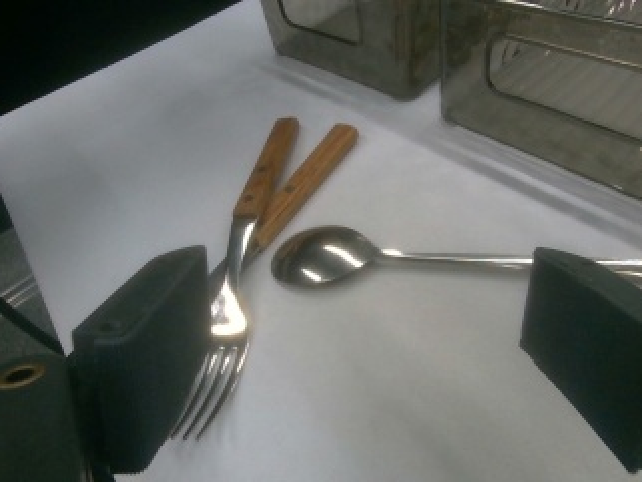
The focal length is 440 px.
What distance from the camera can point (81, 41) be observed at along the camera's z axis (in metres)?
0.903

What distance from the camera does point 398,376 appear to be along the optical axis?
0.169 meters

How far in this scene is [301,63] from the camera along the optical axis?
0.348 meters

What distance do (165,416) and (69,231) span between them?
9.18 inches

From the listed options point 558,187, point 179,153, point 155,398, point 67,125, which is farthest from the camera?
point 67,125

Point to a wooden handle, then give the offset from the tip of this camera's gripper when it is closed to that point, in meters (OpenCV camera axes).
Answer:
[307,185], offset (-0.017, -0.037, 0.126)

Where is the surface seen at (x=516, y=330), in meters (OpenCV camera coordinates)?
(0.078, 0.035, 0.172)

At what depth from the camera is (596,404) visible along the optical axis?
0.251 feet

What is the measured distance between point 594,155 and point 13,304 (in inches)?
52.18

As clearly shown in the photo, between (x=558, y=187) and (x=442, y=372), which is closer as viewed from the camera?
(x=442, y=372)

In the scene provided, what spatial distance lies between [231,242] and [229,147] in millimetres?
104

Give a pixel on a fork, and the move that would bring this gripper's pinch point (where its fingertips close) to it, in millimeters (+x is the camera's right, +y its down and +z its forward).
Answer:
[221,352], offset (-53, 42, 77)

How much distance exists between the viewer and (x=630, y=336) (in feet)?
0.225

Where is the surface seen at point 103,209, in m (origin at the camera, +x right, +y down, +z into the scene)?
(-0.137, -0.020, 0.275)

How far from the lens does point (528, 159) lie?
23.0 centimetres

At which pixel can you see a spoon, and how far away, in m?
(344,252), 0.210 m

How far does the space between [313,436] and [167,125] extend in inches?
10.00

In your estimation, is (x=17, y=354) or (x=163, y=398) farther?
(x=17, y=354)

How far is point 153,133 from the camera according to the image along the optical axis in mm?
322

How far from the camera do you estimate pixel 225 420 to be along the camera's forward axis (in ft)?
0.562
